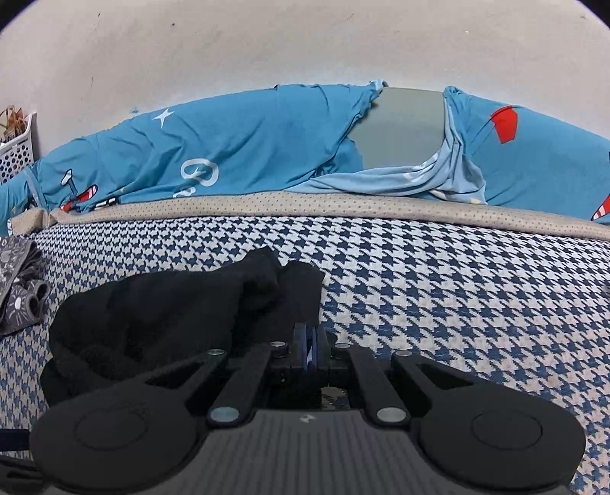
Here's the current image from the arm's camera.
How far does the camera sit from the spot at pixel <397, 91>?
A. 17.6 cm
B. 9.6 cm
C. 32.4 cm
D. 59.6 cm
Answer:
C.
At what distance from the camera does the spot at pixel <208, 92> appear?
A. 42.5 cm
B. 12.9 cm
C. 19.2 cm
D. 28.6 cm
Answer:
A.
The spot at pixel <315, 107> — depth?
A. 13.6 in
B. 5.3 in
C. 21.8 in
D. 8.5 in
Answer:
A.
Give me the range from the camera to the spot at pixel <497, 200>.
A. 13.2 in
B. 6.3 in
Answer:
A.
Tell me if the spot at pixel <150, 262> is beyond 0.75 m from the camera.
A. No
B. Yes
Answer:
A.
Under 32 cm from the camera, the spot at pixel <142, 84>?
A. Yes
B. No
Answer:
B.
